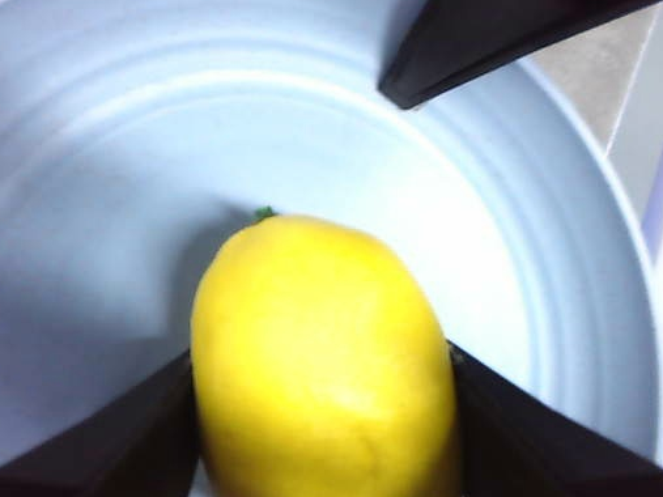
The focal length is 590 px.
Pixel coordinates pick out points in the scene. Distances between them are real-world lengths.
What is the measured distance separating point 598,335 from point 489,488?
107mm

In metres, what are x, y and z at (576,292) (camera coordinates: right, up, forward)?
(0.080, -0.014, 0.196)

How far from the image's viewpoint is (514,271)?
204 mm

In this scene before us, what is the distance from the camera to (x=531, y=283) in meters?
0.202

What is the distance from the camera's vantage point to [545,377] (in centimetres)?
19.6

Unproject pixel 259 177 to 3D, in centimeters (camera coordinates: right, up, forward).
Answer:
(-2.3, 2.3, 19.2)

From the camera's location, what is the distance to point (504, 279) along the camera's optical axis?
0.668 ft

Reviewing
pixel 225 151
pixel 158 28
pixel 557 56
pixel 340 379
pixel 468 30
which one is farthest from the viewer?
pixel 557 56

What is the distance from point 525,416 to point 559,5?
81 millimetres

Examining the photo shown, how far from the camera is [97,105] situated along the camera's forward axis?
0.564 feet

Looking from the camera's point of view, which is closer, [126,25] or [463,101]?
[126,25]

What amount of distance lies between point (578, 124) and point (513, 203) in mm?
33

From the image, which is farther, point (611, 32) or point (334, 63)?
point (611, 32)

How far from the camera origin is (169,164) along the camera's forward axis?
0.184 m

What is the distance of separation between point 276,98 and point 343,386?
0.120 metres

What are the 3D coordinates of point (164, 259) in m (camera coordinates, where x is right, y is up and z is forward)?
(-0.051, -0.003, 0.181)

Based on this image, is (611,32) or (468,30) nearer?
(468,30)

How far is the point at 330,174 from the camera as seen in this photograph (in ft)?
0.648

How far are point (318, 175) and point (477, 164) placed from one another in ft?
0.183

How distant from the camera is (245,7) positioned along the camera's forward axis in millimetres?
171

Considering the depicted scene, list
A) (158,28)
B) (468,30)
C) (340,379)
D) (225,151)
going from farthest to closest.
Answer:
(225,151)
(158,28)
(468,30)
(340,379)

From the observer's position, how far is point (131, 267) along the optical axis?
17.8 cm
